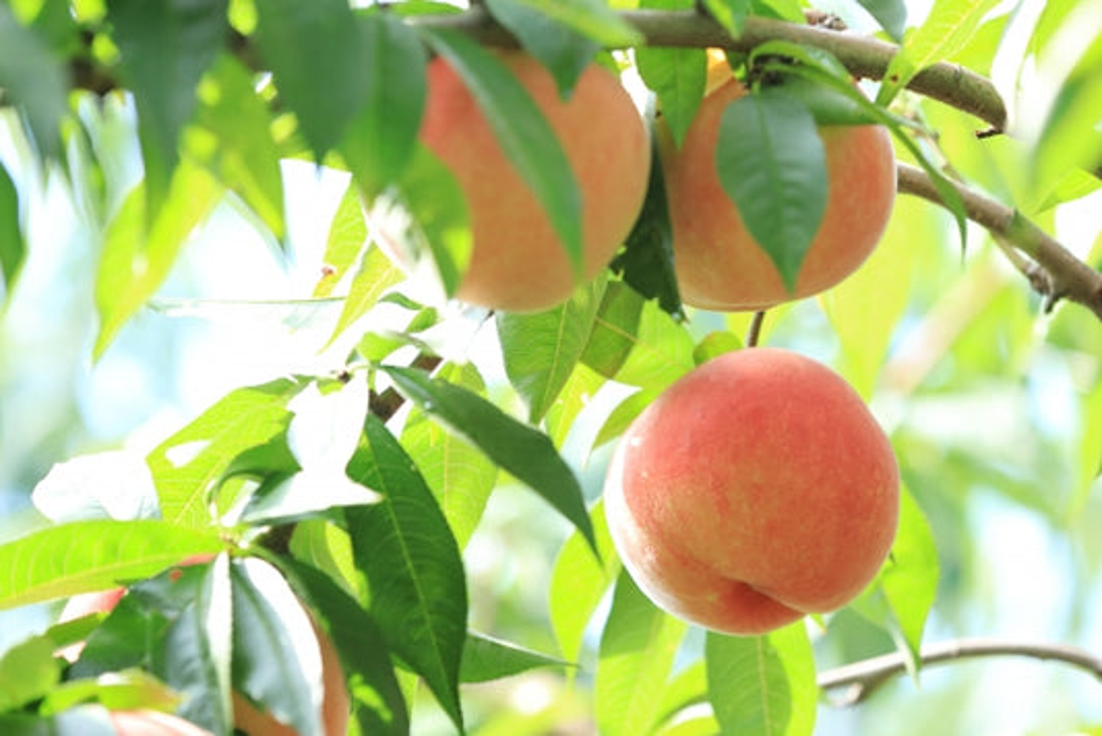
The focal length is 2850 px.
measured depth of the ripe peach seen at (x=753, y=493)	828 mm
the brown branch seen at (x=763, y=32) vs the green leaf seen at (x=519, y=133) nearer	the green leaf
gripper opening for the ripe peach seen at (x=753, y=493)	79 mm
